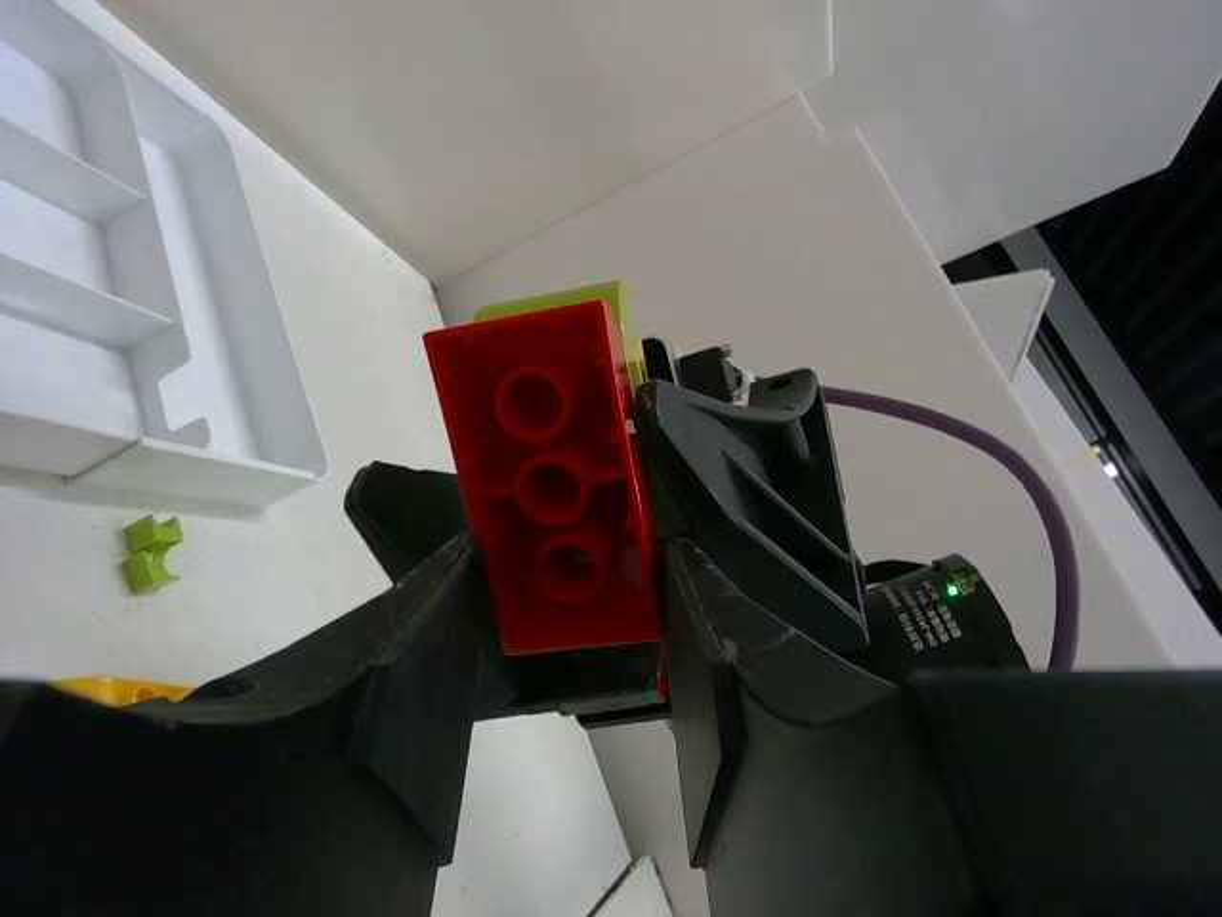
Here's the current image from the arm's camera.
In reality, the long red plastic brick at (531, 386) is 3.2 cm wide.
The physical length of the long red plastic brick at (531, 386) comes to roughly 6.3 cm.
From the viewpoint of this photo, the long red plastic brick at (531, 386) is 13.1 cm away.
